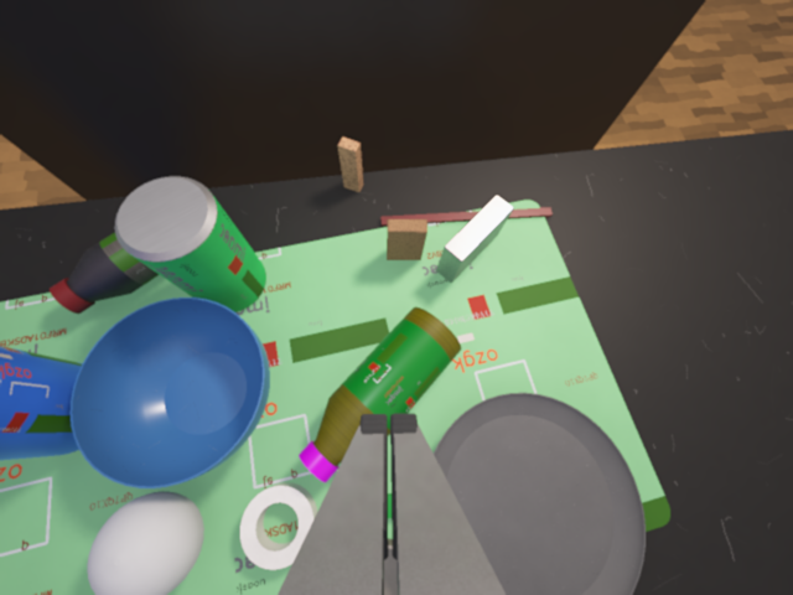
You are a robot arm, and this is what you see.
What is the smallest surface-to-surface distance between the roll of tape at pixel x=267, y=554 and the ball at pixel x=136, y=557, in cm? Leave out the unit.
2.5

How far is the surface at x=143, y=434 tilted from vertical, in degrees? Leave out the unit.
45

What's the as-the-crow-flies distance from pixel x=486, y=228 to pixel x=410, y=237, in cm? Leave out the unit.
6.8

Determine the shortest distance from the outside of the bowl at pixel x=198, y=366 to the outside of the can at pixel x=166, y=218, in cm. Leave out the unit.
0.5

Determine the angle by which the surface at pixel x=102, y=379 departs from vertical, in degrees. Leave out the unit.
13

